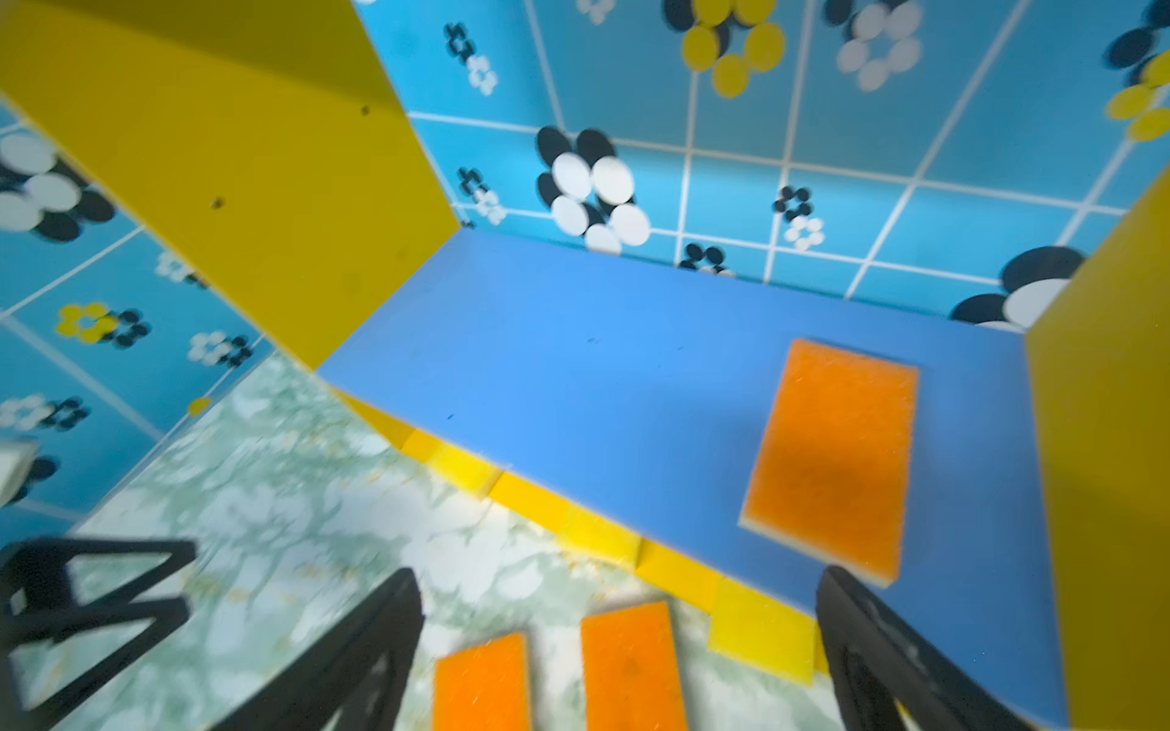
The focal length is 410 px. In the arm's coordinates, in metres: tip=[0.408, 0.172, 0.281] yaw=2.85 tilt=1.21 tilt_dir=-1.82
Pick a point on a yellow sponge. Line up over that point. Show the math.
Yellow sponge: pixel (762, 633)
Going straight down, the gripper lands at: (652, 701)
Offset right in the image ≈ 0.078 m
Offset up in the image ≈ 0.033 m
Image right, in the arm's axes = (cos(yaw), sin(yaw)) = (cos(2.85), sin(2.85)) = (-0.958, 0.287)
Image up, in the arm's axes = (-sin(yaw), cos(yaw)) = (-0.287, -0.958)
Move = offset right × image right + offset up × image up = 0.078 × (-0.958, 0.287) + 0.033 × (-0.287, -0.958) = (-0.084, -0.009) m
Target = tip + move = (0.408, 0.172) + (-0.084, -0.009) = (0.324, 0.163) m
Distance to move = √((-0.084)² + (-0.009)²) = 0.084 m
Lined up before moving (within 0.02 m)? 0.084 ≥ 0.02, so no
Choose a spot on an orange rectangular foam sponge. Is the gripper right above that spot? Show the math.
Orange rectangular foam sponge: pixel (830, 478)
Going straight down, the gripper lands at: (652, 701)
Offset right in the image ≈ 0.103 m
Offset up in the image ≈ 0.074 m
Image right, in the arm's axes = (cos(yaw), sin(yaw)) = (cos(2.85), sin(2.85)) = (-0.958, 0.287)
Image up, in the arm's axes = (-sin(yaw), cos(yaw)) = (-0.287, -0.958)
Move = offset right × image right + offset up × image up = 0.103 × (-0.958, 0.287) + 0.074 × (-0.287, -0.958) = (-0.120, -0.041) m
Target = tip + move = (0.408, 0.172) + (-0.120, -0.041) = (0.288, 0.131) m
Distance to move = √((-0.120)² + (-0.041)²) = 0.127 m
Lined up (within 0.02 m)? 0.127 ≥ 0.02, so no
